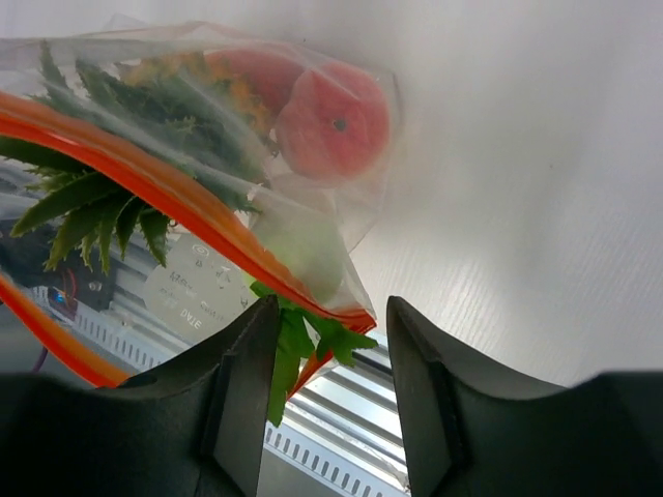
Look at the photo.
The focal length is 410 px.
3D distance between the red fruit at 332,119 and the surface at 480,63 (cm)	11.4
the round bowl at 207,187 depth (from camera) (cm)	round bowl not visible
